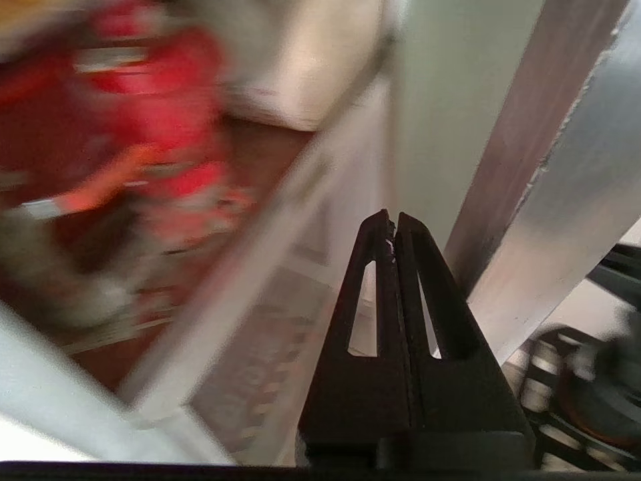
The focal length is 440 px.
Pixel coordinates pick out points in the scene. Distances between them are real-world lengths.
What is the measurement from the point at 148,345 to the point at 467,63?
617mm

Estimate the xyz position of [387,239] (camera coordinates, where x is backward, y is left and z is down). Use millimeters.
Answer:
(-130, -21, 0)

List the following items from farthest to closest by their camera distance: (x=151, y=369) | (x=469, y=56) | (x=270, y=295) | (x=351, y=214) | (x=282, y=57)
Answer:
(x=351, y=214) → (x=469, y=56) → (x=270, y=295) → (x=282, y=57) → (x=151, y=369)

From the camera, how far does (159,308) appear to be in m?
0.415

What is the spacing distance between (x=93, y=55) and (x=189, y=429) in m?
0.358

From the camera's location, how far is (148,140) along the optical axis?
34.8cm

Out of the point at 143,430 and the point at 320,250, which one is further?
the point at 320,250

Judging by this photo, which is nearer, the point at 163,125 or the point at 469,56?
the point at 163,125

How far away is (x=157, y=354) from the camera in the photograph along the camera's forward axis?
0.387 metres

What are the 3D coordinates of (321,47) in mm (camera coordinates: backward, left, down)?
(-509, -2, -227)

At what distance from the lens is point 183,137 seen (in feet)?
1.191

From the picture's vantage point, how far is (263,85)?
18.27 inches

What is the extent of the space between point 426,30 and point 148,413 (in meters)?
0.646

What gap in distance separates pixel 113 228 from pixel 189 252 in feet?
0.242

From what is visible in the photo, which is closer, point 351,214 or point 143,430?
point 143,430

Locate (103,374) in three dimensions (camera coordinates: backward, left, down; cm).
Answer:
(-36.9, 17.8, 11.1)

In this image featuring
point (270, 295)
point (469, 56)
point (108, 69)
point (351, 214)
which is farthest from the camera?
point (351, 214)

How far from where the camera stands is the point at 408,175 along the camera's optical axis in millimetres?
891

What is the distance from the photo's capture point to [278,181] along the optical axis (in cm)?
49.9

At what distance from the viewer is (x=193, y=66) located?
338mm

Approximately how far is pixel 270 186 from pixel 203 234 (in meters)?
0.093

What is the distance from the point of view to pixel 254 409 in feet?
2.054

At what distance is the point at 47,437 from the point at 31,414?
30mm
